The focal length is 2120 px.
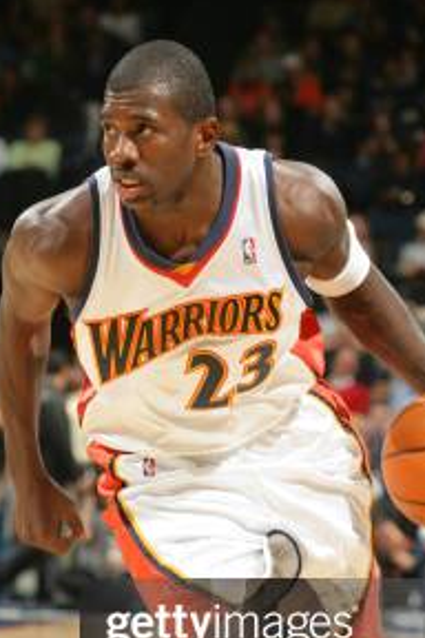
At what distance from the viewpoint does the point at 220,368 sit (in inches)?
180

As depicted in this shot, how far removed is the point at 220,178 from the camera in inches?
182

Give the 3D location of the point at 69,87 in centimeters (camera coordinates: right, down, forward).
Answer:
(-119, -192, 1772)

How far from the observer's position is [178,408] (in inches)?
180

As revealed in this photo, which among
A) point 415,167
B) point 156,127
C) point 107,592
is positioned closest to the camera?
point 156,127

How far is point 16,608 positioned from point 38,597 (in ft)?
0.66

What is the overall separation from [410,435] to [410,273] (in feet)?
32.3

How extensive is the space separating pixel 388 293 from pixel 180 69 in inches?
30.6

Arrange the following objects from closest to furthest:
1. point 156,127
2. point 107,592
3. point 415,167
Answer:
point 156,127 → point 107,592 → point 415,167

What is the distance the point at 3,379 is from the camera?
15.3ft

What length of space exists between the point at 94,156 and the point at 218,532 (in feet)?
39.2

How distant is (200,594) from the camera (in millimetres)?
4423

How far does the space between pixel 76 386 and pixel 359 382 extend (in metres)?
1.82

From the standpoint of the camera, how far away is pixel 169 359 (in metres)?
4.55

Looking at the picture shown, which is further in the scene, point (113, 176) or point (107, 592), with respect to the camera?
point (107, 592)

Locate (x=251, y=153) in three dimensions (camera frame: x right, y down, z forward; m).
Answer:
(0.08, -0.36, 4.68)

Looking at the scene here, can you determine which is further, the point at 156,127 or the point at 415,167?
the point at 415,167

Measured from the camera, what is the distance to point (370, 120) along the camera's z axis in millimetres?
16750

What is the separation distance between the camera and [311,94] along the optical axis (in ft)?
56.7

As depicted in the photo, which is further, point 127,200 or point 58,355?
point 58,355

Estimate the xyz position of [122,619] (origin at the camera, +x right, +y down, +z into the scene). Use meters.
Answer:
(-0.22, 0.74, 5.22)

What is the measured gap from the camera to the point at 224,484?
14.9 feet

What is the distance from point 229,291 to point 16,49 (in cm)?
1420
